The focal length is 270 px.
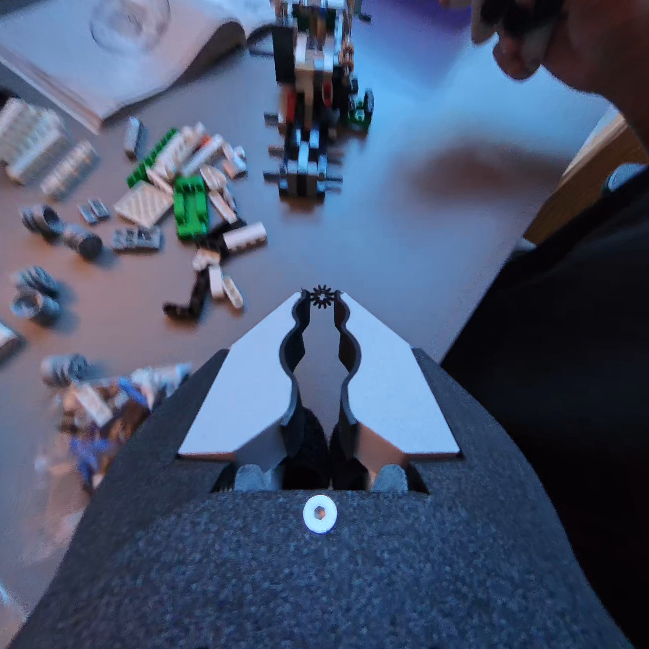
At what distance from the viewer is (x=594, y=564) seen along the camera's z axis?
14.9 centimetres

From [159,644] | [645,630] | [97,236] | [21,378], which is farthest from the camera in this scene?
[97,236]

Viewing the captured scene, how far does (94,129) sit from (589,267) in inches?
16.73

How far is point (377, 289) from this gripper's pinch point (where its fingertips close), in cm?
7.8

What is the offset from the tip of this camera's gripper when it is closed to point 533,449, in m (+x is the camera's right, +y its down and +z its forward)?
(0.136, 0.096, 0.024)

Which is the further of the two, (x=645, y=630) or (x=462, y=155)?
(x=462, y=155)

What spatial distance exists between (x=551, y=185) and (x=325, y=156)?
0.232 metres

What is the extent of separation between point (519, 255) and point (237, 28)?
1.293 ft

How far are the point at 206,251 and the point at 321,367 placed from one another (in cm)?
12.4

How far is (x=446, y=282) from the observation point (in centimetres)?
22.6

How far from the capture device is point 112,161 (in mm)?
233

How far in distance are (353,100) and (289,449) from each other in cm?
31.2

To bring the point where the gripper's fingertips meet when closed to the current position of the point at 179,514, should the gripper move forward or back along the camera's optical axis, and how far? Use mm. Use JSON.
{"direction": "back", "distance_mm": 103}

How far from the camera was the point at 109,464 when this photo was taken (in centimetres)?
15.1

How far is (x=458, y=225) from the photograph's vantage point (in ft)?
0.810

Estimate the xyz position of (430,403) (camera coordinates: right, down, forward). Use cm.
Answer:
(3.0, 2.2, 7.6)

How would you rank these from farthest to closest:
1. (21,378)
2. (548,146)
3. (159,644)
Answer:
(548,146)
(21,378)
(159,644)

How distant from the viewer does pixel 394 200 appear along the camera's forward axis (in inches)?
9.81

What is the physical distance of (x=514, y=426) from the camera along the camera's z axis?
7.60 inches

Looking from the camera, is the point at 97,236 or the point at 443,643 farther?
the point at 97,236

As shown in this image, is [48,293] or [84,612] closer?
[84,612]

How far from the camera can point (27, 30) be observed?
0.886 feet

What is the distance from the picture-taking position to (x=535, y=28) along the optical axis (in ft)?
0.682

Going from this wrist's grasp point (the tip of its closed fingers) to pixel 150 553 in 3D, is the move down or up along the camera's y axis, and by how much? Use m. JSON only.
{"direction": "down", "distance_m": 0.052}

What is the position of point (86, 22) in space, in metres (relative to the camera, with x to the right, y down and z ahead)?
(-0.245, -0.311, 0.280)

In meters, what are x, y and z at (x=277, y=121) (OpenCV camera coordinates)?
(-0.047, -0.199, 0.267)

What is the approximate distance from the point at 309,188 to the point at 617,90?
0.288 metres
